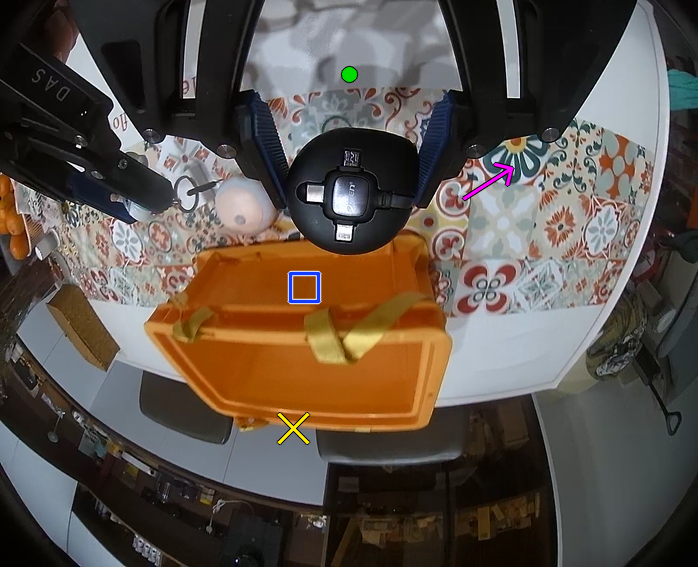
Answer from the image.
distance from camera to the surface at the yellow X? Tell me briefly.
Estimated at 87.0 centimetres.
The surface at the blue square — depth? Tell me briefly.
Roughly 24.7 centimetres.
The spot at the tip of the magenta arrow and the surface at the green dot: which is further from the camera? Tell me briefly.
The more distant is the spot at the tip of the magenta arrow.
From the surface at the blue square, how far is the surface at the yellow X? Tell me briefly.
Roughly 87.2 centimetres.
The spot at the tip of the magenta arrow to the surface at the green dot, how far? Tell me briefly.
Estimated: 19.0 centimetres.
